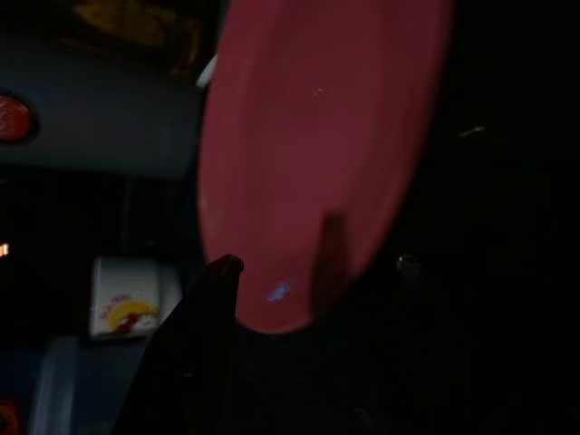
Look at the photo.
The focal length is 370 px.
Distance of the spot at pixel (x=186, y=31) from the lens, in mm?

414

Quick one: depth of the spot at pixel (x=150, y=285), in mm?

375

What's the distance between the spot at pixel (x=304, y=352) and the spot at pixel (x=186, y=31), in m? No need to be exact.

0.38

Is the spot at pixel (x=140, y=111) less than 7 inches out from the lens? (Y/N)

N

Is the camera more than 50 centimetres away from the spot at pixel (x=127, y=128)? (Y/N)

N

